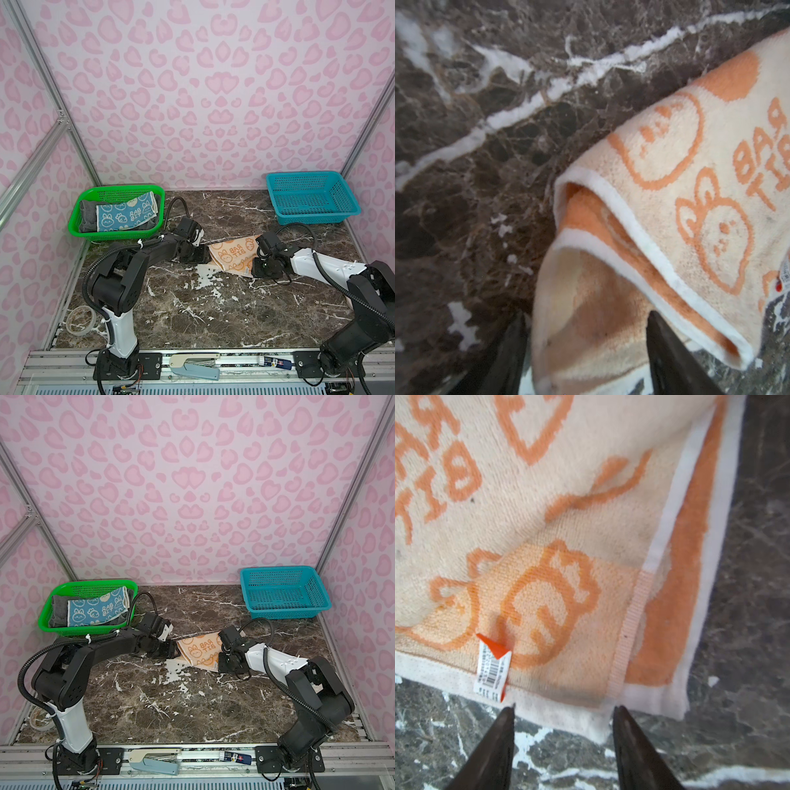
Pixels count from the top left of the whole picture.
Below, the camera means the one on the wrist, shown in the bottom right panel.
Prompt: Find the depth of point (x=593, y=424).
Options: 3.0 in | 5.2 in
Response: 3.0 in

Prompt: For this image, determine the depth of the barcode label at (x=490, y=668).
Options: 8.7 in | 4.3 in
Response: 4.3 in

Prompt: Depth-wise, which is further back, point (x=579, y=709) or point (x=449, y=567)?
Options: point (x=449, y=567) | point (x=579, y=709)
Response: point (x=579, y=709)

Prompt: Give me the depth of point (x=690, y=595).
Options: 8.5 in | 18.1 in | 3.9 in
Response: 3.9 in

